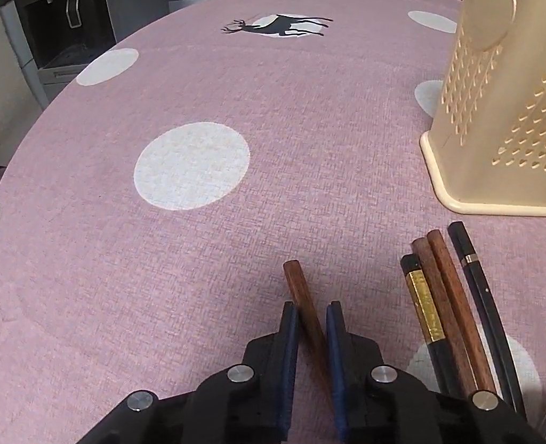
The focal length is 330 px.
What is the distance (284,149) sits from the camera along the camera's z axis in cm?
18.4

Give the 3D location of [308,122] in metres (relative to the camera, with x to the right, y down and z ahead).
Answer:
(0.022, -0.062, 0.197)

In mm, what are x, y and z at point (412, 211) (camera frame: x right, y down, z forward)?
(70, -6, 155)

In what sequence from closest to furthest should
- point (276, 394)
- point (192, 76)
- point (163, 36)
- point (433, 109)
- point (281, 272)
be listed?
point (276, 394) → point (281, 272) → point (433, 109) → point (192, 76) → point (163, 36)

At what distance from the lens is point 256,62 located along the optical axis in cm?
24.5

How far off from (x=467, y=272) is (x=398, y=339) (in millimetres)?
47

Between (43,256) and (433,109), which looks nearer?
(43,256)

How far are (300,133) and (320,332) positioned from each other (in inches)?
4.68

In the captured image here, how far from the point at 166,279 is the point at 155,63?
215mm

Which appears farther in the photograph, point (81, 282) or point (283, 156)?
point (283, 156)

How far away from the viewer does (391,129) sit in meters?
0.19

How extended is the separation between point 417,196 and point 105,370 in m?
0.17

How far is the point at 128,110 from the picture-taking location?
220 mm

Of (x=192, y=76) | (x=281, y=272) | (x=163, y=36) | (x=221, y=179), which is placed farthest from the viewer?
(x=163, y=36)

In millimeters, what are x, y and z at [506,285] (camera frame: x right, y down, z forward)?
(112, 31, 126)

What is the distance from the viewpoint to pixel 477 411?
0.06 m

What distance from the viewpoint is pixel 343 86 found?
0.22 meters

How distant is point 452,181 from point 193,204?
13.3cm

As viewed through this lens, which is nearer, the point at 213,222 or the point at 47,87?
the point at 213,222

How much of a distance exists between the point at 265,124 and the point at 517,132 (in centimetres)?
14.3

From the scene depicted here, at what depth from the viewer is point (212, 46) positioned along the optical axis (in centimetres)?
27.1

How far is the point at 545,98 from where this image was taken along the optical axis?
86 millimetres

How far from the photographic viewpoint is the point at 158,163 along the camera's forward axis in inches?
7.27
